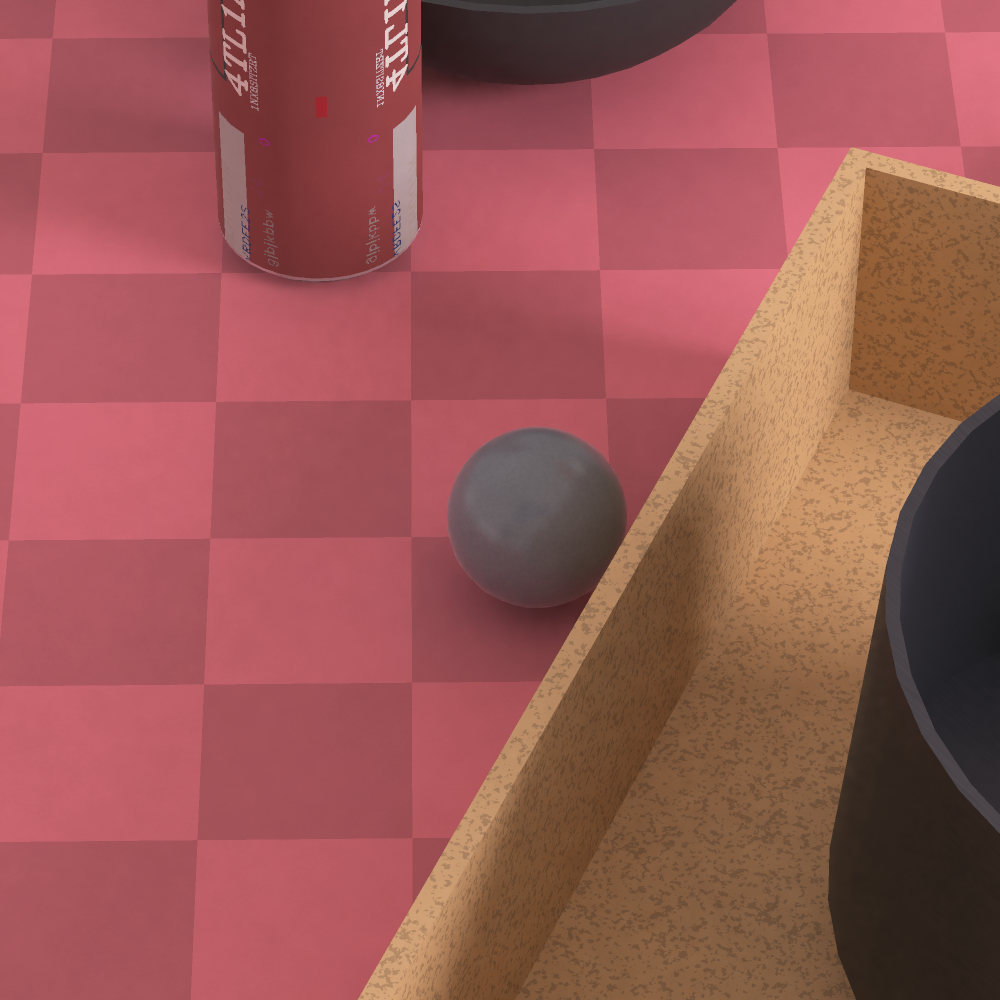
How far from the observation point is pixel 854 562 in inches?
43.15

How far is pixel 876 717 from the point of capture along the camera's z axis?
0.931m

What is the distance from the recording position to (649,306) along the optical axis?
1.167 metres

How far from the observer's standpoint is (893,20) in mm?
1252

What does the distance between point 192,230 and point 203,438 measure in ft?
0.259

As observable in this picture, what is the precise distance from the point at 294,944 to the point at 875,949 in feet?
0.451

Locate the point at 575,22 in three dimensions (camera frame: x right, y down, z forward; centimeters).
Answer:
(1.9, -12.2, 116.8)

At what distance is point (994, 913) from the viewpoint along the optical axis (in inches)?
35.46

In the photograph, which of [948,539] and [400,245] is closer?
[948,539]

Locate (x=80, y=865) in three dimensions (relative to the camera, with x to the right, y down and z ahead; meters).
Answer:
(-0.095, 0.082, 1.030)

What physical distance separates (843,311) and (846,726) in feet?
0.366

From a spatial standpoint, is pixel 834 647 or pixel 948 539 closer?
pixel 948 539

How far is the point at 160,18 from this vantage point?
1.251 m

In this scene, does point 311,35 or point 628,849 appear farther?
point 311,35

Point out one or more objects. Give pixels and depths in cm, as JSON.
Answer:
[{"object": "ball", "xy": [536, 517], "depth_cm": 105.9}]

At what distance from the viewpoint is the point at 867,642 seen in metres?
1.077

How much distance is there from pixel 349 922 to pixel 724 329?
21.8 centimetres

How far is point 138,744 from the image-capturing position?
1.056 m
